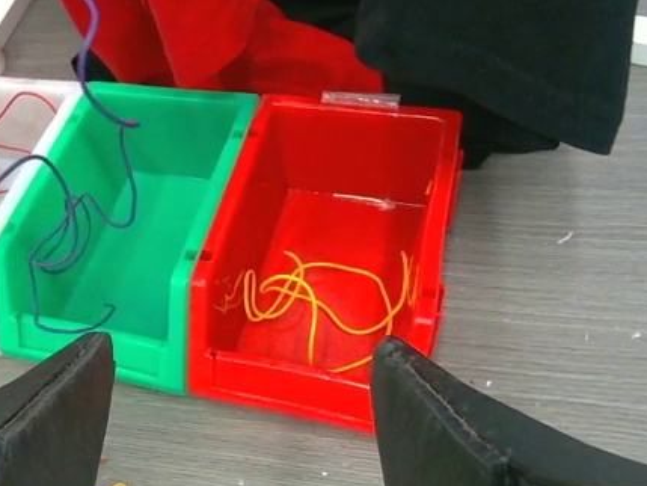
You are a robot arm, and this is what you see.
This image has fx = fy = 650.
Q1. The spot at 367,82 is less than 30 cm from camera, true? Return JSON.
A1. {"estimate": false}

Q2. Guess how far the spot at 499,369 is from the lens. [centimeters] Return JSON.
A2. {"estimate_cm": 37.4}

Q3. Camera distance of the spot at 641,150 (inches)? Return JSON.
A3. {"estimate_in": 18.1}

